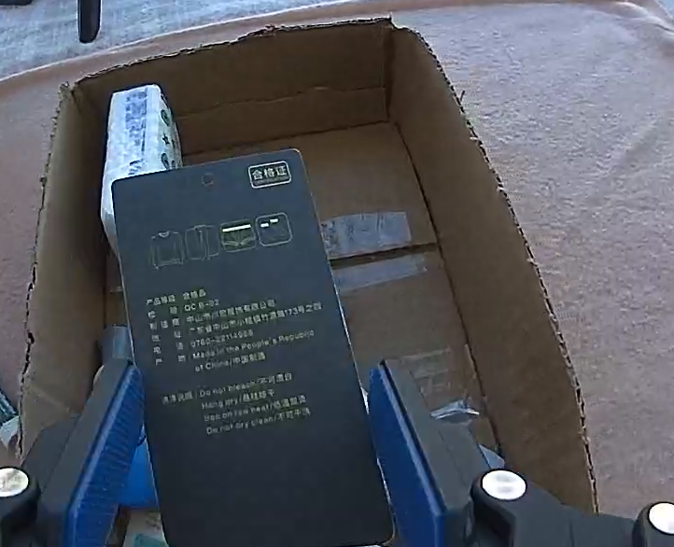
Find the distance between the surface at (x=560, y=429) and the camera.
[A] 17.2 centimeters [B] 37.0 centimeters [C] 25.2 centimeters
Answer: [A]
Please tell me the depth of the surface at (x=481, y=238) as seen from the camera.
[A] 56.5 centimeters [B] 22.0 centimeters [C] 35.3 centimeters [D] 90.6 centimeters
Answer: [B]
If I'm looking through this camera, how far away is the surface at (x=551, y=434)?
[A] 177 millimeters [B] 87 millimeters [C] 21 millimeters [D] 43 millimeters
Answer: [A]
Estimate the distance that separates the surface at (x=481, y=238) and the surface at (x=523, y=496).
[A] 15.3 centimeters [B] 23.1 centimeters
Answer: [A]
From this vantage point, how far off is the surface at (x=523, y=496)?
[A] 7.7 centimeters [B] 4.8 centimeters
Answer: [A]
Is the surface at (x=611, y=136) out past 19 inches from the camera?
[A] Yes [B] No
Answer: [B]
